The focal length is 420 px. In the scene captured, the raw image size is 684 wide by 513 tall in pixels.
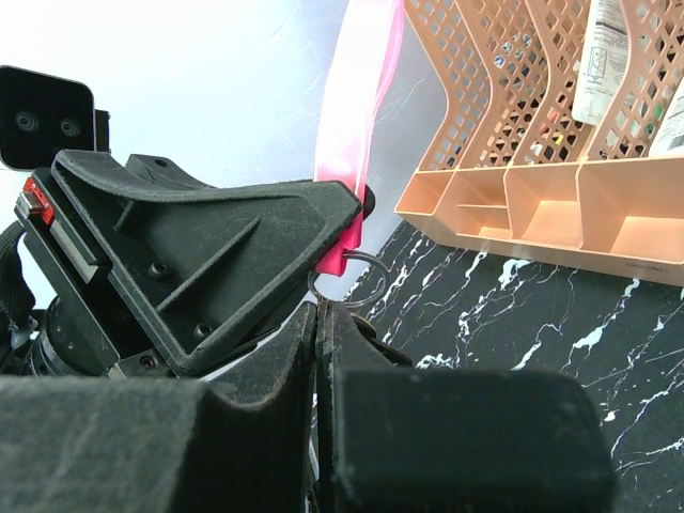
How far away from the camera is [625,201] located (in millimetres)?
375

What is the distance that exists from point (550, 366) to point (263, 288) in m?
0.346

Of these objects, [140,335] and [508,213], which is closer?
[140,335]

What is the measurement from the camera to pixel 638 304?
354 millimetres

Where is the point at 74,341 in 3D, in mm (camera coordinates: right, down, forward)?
(-113, 34, 176)

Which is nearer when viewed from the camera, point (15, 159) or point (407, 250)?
point (15, 159)

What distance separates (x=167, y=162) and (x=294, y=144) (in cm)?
45.8

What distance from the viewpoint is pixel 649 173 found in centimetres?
32.6

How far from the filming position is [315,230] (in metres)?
0.130

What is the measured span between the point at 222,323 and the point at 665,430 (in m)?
0.330

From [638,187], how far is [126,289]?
1.275 ft

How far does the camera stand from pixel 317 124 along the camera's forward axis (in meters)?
0.637

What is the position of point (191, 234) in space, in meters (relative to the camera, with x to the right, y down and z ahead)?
(-0.054, -0.009, 0.149)

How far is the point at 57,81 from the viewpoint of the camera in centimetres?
18.7

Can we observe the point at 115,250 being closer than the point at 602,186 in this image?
Yes

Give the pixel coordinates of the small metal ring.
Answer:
(358, 280)

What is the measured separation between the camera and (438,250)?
0.596 meters

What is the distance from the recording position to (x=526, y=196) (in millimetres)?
441
